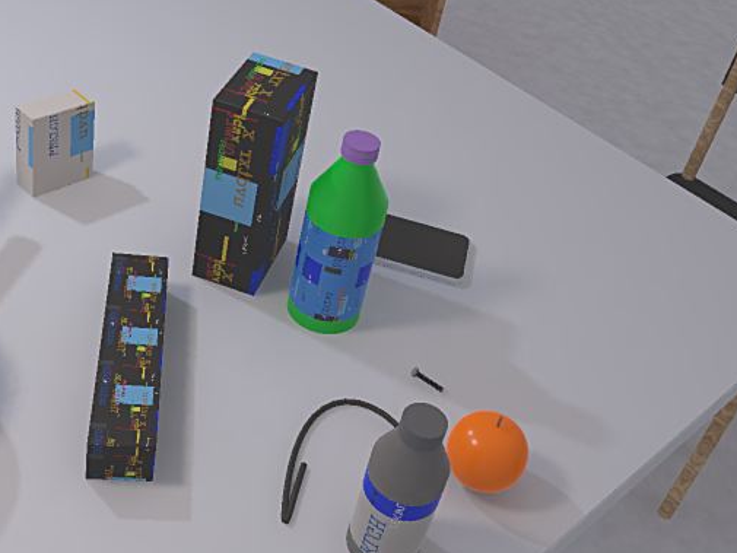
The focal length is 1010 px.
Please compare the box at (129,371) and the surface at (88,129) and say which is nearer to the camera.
the box at (129,371)
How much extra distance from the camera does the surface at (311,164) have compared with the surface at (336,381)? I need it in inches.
9.5 in
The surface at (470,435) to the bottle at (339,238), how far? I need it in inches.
7.4 in
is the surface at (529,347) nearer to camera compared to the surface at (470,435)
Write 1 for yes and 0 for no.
0
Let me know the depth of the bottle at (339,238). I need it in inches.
32.0 in
